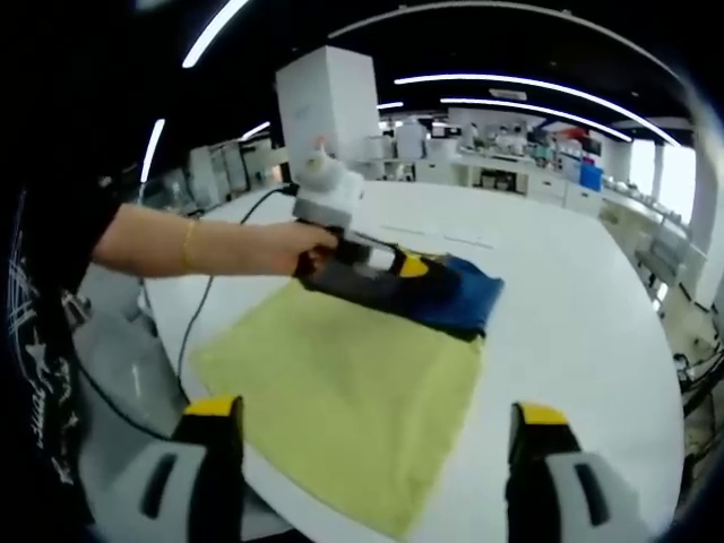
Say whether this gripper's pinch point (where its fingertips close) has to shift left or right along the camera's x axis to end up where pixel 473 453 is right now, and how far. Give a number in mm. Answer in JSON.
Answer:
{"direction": "right", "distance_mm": 79}

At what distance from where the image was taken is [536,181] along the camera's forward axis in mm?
1666

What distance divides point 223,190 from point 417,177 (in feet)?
15.269

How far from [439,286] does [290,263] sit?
21.4 cm

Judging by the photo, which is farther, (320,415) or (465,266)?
(465,266)

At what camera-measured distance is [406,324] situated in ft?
0.989

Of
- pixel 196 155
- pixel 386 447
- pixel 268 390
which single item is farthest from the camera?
pixel 196 155

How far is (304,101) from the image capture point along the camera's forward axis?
95.31 inches

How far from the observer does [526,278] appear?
0.365 meters

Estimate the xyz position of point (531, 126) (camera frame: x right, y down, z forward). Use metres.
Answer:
(3.613, -3.714, 3.524)

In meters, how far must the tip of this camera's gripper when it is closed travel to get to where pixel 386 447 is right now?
0.102

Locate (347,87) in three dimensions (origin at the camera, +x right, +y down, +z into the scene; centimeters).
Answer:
(-33.2, -282.7, 243.0)

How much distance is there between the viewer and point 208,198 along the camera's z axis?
4237 millimetres

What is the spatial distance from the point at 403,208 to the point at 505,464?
72.4 cm

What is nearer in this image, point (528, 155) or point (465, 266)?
point (465, 266)

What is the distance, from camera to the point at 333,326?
318 millimetres

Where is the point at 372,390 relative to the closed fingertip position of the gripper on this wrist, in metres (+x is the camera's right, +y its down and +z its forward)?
(-0.010, 0.050, 0.105)

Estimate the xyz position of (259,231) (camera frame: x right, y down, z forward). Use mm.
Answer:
(-115, -60, 220)

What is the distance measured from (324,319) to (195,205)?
18.896 feet

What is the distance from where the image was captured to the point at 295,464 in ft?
0.570

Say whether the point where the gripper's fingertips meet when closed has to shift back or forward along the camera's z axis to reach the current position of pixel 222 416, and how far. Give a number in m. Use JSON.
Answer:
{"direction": "back", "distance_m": 0.055}

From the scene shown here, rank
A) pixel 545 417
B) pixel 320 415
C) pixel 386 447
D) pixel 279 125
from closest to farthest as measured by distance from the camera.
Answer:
pixel 545 417 < pixel 386 447 < pixel 320 415 < pixel 279 125

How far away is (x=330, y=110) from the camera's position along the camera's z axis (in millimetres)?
2365

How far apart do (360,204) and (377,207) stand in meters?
0.094

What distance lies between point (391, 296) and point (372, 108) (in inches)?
149.52

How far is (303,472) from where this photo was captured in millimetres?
167

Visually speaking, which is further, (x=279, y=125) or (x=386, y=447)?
(x=279, y=125)
